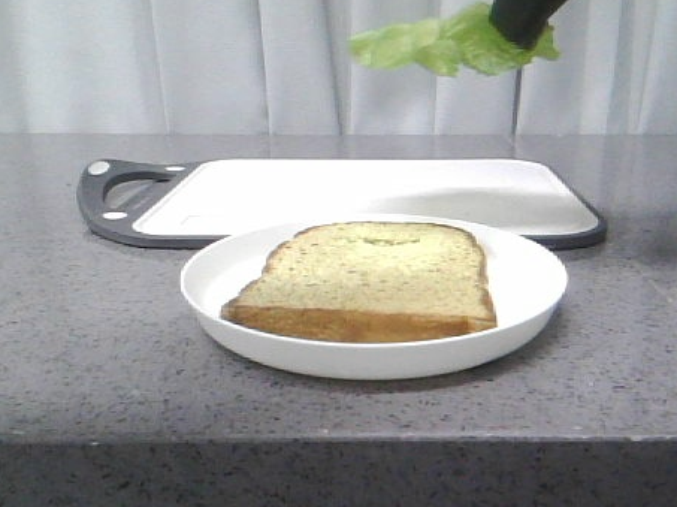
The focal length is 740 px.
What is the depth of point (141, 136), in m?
0.855
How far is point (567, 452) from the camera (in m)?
0.260
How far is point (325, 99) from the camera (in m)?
0.828
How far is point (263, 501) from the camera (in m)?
0.268
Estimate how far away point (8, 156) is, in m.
0.856
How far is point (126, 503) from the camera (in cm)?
26.8
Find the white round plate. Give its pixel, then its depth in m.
(529, 286), 0.377 m
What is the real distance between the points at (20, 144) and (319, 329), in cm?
71.1
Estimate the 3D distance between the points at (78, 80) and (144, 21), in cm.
10.6
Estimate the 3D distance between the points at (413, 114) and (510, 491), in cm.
66.5
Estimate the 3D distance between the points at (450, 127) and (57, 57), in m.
0.450
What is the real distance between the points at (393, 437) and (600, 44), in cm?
71.7
